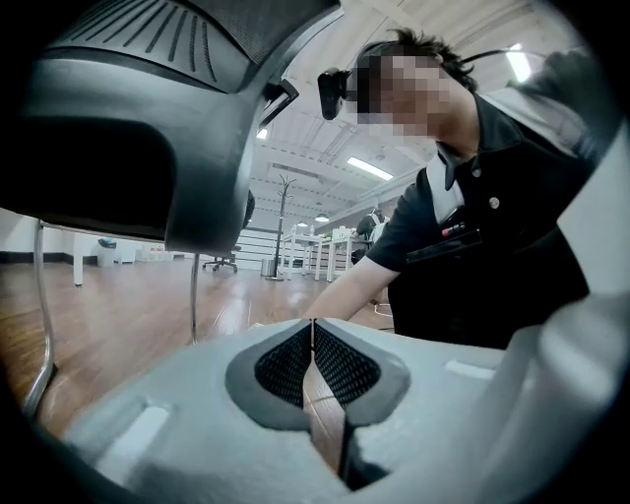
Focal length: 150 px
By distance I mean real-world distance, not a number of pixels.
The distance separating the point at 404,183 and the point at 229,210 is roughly 15.2 ft.
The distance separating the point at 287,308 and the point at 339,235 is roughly 6.5 ft.
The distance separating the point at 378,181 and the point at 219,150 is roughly 16.1 ft.
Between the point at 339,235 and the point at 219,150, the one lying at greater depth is the point at 339,235.
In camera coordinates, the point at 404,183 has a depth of 11.6 ft.
